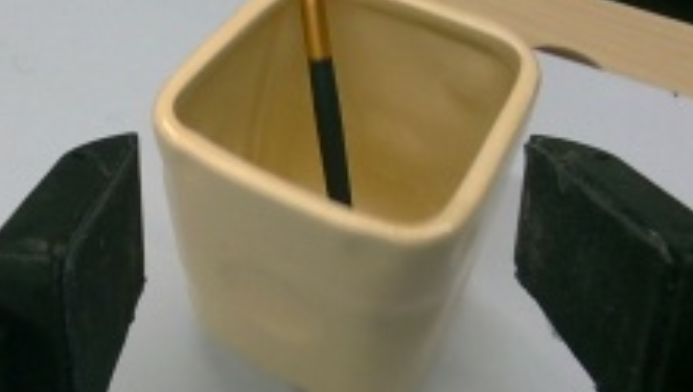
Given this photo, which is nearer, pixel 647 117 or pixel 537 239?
pixel 537 239

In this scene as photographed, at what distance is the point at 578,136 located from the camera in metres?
0.321

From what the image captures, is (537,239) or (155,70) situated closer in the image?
(537,239)

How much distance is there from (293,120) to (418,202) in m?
0.054

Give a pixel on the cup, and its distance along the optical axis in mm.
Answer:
(343, 221), 146 mm

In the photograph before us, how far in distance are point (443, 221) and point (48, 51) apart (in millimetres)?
266

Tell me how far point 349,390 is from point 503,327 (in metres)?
0.076

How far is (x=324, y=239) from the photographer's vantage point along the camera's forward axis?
0.151 m

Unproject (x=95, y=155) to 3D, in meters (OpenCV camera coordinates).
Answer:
(-0.034, -0.005, 0.088)

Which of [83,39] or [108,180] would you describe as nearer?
[108,180]

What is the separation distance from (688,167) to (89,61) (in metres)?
0.285

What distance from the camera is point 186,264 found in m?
0.203

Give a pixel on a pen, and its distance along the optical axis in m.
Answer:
[321, 73], 0.199 m

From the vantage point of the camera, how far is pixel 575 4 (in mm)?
423

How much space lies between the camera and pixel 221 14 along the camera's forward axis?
361 mm

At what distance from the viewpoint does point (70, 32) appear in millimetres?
343

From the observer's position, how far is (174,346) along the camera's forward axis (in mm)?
243

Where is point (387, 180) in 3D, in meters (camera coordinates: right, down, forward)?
(0.014, -0.006, 0.246)

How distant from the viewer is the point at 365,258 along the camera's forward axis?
150 mm
